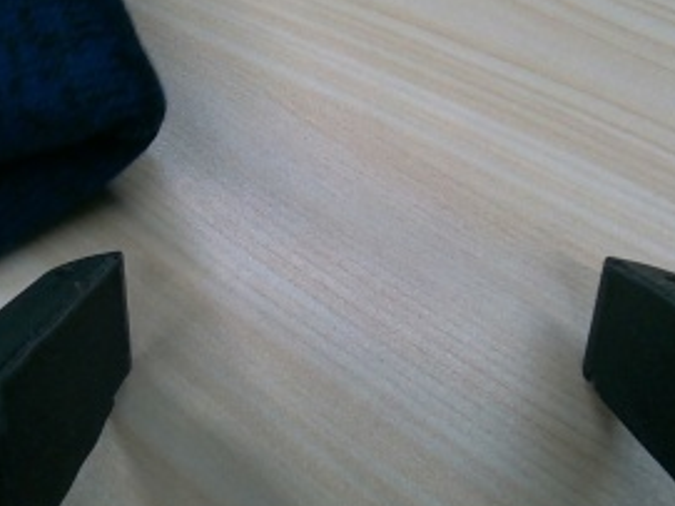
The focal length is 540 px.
What's the depth of the surface at (232, 315) in this frame?
A: 0.153 m
B: 0.074 m
C: 0.107 m
C
hey which is further back, the surface at (66, 424) or the surface at (183, 320)
A: the surface at (183, 320)
B: the surface at (66, 424)
A
Depth reading at the surface at (6, 185)?
A: 0.115 m
B: 0.441 m
C: 0.225 m
D: 0.865 m
A
Looking at this photo, what's the depth of the surface at (546, 195)?
A: 0.247 m
B: 0.496 m
C: 0.061 m
D: 0.123 m
D
how far away is the surface at (110, 68) from the camera in this shot
A: 0.320 m
B: 0.104 m
C: 0.183 m
B
